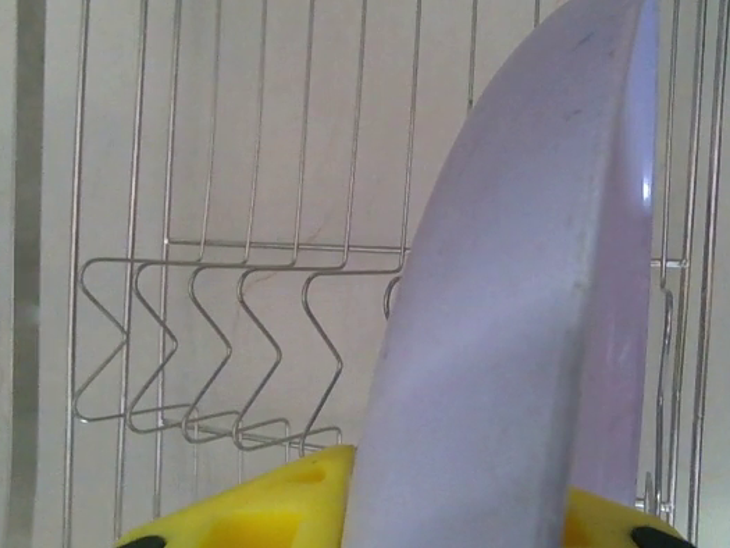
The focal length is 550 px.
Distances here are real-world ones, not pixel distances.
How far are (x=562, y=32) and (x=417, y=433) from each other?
67 mm

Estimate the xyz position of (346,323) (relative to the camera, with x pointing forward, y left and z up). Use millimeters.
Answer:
(308, 10, -28)

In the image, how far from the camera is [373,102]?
0.974ft

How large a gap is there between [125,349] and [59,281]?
7.5 centimetres

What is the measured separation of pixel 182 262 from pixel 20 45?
21.5 centimetres

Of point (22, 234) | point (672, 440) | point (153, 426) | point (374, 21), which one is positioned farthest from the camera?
point (22, 234)

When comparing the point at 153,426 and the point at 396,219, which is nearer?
the point at 396,219

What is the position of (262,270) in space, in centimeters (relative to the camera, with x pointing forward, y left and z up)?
(32.6, 6.0, 0.2)

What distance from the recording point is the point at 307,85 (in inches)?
12.03

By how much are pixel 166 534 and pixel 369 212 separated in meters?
0.25

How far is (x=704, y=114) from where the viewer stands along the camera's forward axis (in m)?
0.25

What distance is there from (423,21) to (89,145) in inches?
9.52

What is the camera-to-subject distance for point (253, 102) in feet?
1.05

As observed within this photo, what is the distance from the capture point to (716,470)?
0.824 ft

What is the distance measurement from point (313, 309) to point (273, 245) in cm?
4.4

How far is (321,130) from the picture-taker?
307mm

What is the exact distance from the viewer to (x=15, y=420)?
0.41 meters

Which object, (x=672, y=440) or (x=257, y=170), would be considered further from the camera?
(x=257, y=170)

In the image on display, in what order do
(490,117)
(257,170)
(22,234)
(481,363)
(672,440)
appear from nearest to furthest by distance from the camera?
1. (481,363)
2. (490,117)
3. (672,440)
4. (257,170)
5. (22,234)

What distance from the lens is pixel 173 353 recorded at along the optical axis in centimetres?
35.5

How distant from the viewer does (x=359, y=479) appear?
0.228 feet

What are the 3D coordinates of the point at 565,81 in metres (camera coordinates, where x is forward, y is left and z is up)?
(0.078, -0.029, 0.028)
